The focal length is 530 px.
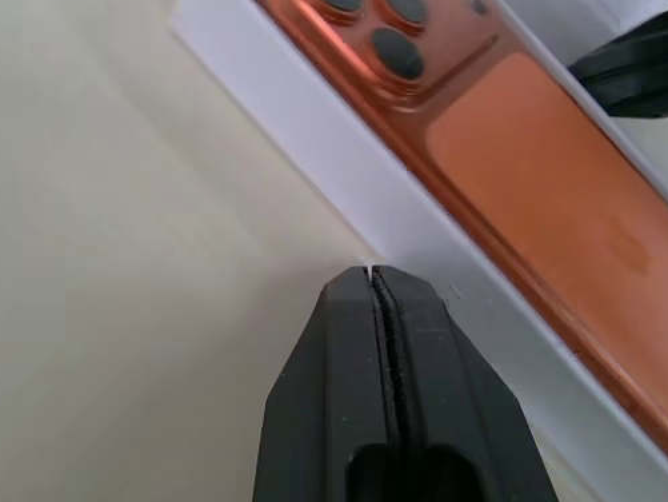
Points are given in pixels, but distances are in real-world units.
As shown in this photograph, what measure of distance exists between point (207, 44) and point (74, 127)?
3.3 cm

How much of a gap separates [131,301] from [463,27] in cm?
9.9

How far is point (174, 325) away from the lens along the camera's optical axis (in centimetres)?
8.5

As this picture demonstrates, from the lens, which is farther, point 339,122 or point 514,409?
point 339,122

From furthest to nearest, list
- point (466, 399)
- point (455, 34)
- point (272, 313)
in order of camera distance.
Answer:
point (455, 34) → point (272, 313) → point (466, 399)

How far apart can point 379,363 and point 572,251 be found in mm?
63

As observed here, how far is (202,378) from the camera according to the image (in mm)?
83

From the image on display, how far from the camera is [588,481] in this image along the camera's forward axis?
4.19 inches

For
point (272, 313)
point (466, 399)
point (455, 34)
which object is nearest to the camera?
point (466, 399)

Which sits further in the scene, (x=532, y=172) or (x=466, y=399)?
(x=532, y=172)

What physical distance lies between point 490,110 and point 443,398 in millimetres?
78

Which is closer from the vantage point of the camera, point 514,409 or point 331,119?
point 514,409

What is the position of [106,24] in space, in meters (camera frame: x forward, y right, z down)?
(0.103, -0.047, -0.046)

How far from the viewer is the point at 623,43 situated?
0.538 feet

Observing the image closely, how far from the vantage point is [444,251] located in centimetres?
9.9

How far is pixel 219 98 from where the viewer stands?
0.11 m

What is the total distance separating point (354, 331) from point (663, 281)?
0.278 feet

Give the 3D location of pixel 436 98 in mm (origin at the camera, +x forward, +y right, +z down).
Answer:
(110, 22, -32)

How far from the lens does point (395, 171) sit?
3.92 inches

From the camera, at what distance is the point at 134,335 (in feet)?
0.27

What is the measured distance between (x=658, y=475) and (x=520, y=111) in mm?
81

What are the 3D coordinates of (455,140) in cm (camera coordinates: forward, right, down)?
(10.7, 2.5, -2.3)

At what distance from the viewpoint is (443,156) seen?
10.4 cm
